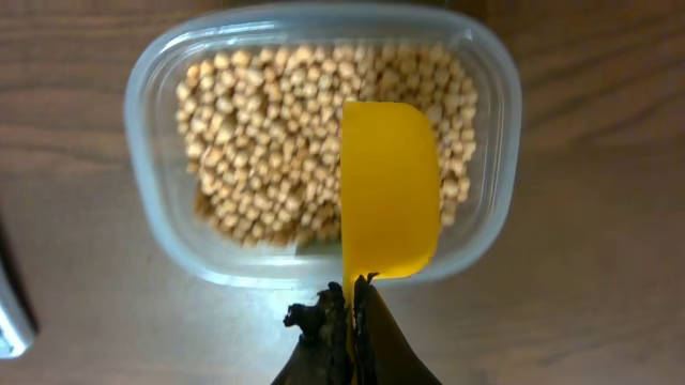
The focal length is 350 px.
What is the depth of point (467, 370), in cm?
28.0
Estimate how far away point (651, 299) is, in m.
0.256
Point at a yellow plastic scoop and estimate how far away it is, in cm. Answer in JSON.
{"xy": [389, 156], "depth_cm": 10.9}
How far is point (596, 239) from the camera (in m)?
0.239
